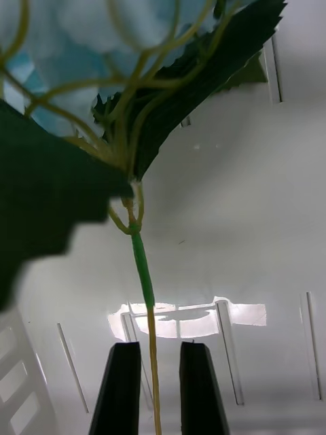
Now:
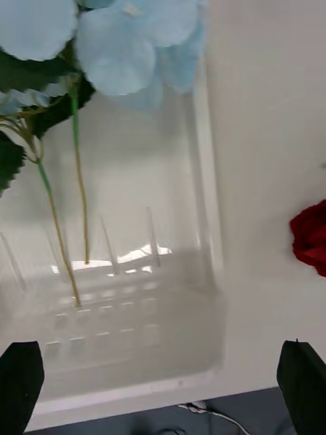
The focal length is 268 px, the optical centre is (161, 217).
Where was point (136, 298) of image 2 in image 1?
out of view
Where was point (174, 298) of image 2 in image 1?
out of view
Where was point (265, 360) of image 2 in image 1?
out of view
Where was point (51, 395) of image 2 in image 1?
out of view
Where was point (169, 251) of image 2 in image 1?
out of view
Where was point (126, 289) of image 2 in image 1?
[256, 434]
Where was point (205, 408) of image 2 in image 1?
out of view
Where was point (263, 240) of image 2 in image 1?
out of view
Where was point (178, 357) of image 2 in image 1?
out of view
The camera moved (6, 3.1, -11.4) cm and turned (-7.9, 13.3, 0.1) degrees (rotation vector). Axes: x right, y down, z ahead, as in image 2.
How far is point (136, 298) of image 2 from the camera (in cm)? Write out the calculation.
Same point in image 1: out of view, so can't triangulate
Depth by eye ≈ 31.3 cm
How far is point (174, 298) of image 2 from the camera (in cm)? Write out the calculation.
Same point in image 1: out of view, so can't triangulate
Depth by eye ≈ 30.4 cm
